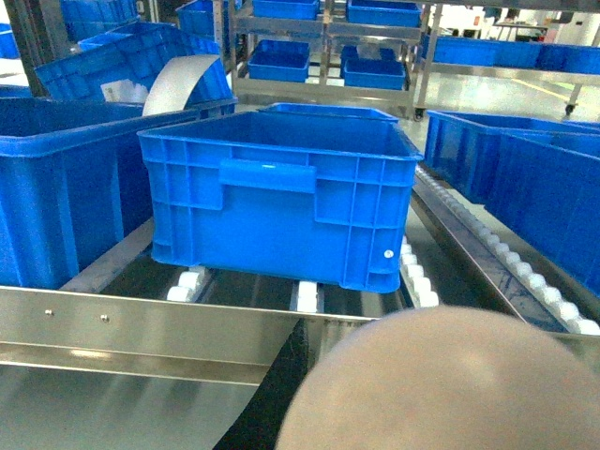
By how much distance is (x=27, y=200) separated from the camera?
1.144 ft

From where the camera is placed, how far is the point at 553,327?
15.54 inches

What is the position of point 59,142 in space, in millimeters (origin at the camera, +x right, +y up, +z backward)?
(-235, 86, -351)

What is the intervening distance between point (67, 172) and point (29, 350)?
0.19 meters

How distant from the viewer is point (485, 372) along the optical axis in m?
0.08

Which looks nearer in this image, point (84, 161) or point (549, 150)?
point (84, 161)

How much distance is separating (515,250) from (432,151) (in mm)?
495

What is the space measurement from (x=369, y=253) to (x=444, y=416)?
368 millimetres

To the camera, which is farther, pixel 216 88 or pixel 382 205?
pixel 216 88

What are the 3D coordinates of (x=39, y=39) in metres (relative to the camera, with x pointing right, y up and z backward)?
(-0.686, 0.494, -0.950)

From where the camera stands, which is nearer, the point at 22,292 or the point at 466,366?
the point at 466,366

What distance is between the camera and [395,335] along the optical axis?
0.09 meters

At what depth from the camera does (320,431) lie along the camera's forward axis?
77mm

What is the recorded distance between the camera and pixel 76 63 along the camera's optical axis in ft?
2.60

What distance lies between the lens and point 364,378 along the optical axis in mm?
80

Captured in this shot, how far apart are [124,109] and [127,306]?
54.7 cm

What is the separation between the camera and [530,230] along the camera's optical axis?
648 mm

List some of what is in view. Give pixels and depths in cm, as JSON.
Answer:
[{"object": "beige plastic tray", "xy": [450, 384], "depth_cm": 7.3}]
